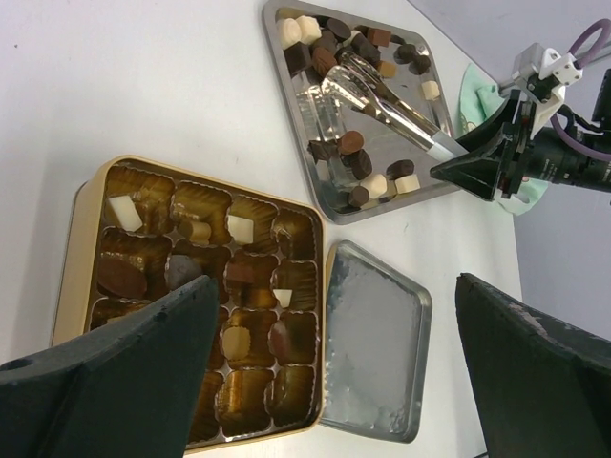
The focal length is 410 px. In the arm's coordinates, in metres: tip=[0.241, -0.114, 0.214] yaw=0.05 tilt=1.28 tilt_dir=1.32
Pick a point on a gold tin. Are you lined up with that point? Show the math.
Gold tin: at (259, 395)
Where the gripper would land if it went straight down: (133, 314)
Gap right in the image ≈ 0.083 m
Gap up in the image ≈ -0.058 m
Image right, in the arm's axes = (cos(yaw), sin(yaw)) = (cos(0.05), sin(0.05)) = (0.999, 0.050)
Image up, in the arm's axes = (-sin(yaw), cos(yaw)) = (-0.050, 0.999)
Move = gap right * image right + gap up * image up = 0.083 * (0.999, 0.050) + (-0.058) * (-0.050, 0.999) = (0.086, -0.054) m
New position = tip + move = (0.241, -0.114) + (0.086, -0.054) = (0.327, -0.168) m
Distance to move = sqrt(0.086^2 + (-0.054)^2) = 0.102 m
Lined up (within 0.02 m)? 0.102 >= 0.02, so no
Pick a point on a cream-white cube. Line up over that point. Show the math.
Cream-white cube: at (121, 205)
Where the gripper would land if it went straight down: (133, 314)
Gap right in the image ≈ -0.026 m
Gap up in the image ≈ 0.067 m
Image right, in the arm's axes = (cos(yaw), sin(yaw)) = (cos(0.05), sin(0.05)) = (0.999, 0.050)
Image up, in the arm's axes = (-sin(yaw), cos(yaw)) = (-0.050, 0.999)
Move = gap right * image right + gap up * image up = -0.026 * (0.999, 0.050) + 0.067 * (-0.050, 0.999) = (-0.029, 0.066) m
New position = tip + move = (0.241, -0.114) + (-0.029, 0.066) = (0.212, -0.048) m
Distance to move = sqrt((-0.029)^2 + 0.066^2) = 0.072 m
Lined up to begin with (within 0.02 m)? 0.072 >= 0.02, so no
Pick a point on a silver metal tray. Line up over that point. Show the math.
Silver metal tray: at (321, 121)
Where the gripper would land if it went straight down: (133, 314)
Gap right in the image ≈ 0.175 m
Gap up in the image ≈ 0.222 m
Image right, in the arm's axes = (cos(yaw), sin(yaw)) = (cos(0.05), sin(0.05)) = (0.999, 0.050)
Image up, in the arm's axes = (-sin(yaw), cos(yaw)) = (-0.050, 0.999)
Move = gap right * image right + gap up * image up = 0.175 * (0.999, 0.050) + 0.222 * (-0.050, 0.999) = (0.164, 0.231) m
New position = tip + move = (0.241, -0.114) + (0.164, 0.231) = (0.405, 0.117) m
Distance to move = sqrt(0.164^2 + 0.231^2) = 0.283 m
Lined up to begin with (within 0.02 m)? 0.283 >= 0.02, so no
